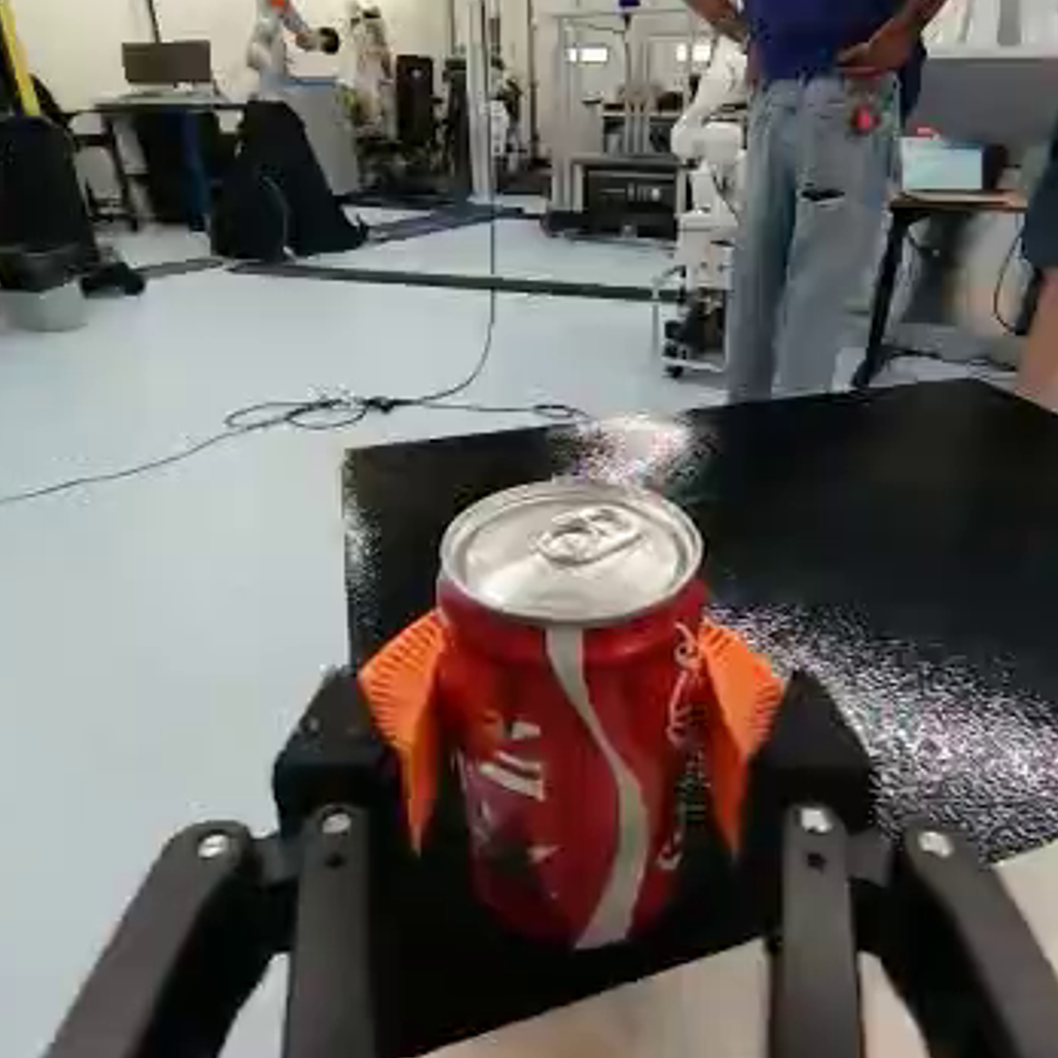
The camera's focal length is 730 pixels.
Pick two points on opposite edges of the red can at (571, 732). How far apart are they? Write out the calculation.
Real size ≈ 11.5 cm
Opposite edges: (571, 483), (571, 943)
Size in the image = 943 - 483 = 460 px
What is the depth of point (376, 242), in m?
5.753
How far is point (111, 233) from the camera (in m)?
5.951
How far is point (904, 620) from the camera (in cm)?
30.5
